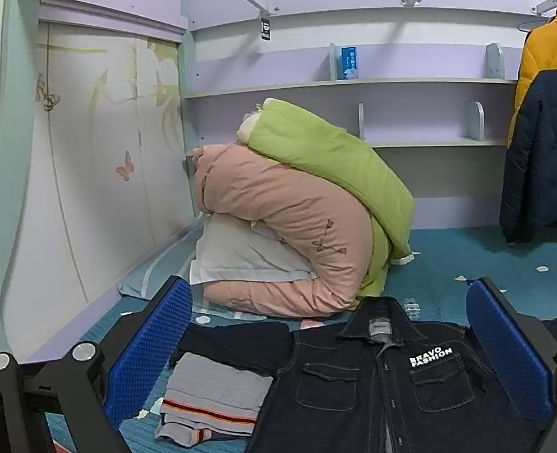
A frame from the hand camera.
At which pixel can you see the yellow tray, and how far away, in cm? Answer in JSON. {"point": null, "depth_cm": null}
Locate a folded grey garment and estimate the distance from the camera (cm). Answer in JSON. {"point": [212, 406], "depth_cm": 60}
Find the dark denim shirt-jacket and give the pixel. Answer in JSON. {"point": [374, 417]}
